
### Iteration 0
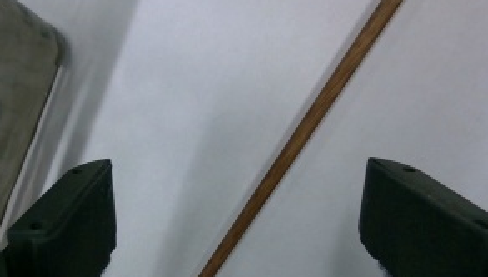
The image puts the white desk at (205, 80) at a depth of 15.5 cm.

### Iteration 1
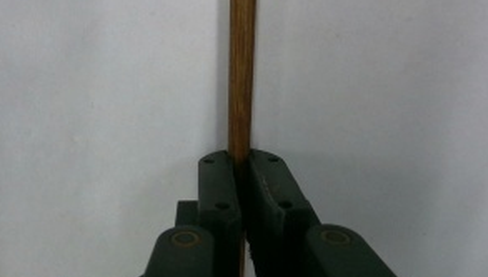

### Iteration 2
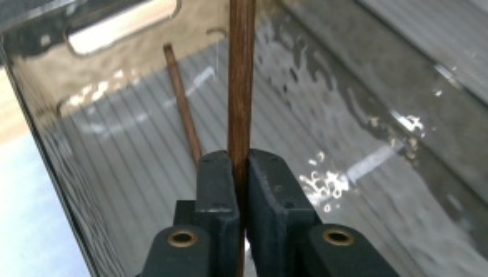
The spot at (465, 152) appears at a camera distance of 20.0 cm.
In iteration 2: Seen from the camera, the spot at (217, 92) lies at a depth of 27.0 cm.

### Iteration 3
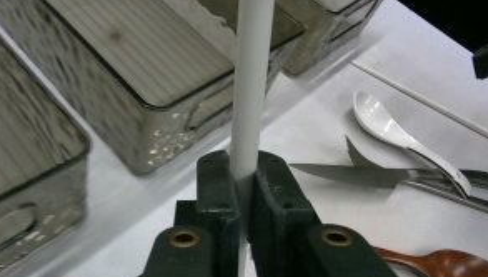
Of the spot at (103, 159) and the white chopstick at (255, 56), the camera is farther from the spot at (103, 159).
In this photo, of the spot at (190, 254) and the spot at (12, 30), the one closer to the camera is the spot at (190, 254).
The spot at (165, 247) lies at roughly 6.6 cm from the camera.

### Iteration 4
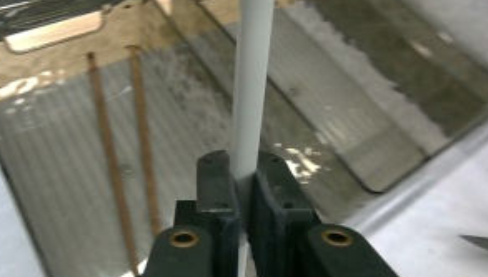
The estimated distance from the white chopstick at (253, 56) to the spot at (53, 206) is 24.2 cm.
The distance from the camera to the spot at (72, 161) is 28.0 cm.
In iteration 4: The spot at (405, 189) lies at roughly 34.6 cm from the camera.

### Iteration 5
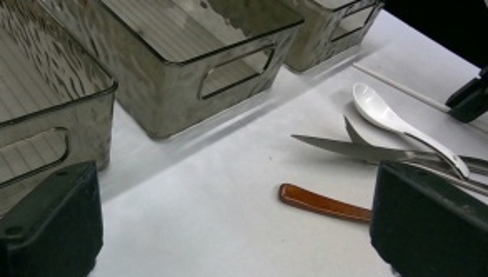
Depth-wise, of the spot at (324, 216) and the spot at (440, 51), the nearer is the spot at (324, 216).
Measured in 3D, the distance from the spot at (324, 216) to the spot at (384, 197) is 19.8 cm.
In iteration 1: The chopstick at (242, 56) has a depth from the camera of 9.9 cm.
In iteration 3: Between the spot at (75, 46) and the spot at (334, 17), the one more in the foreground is the spot at (75, 46).
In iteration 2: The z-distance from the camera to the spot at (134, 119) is 25.7 cm.
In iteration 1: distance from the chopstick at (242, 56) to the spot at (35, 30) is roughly 5.6 cm
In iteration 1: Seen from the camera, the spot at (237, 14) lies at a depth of 9.7 cm.
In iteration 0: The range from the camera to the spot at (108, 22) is 15.5 cm.
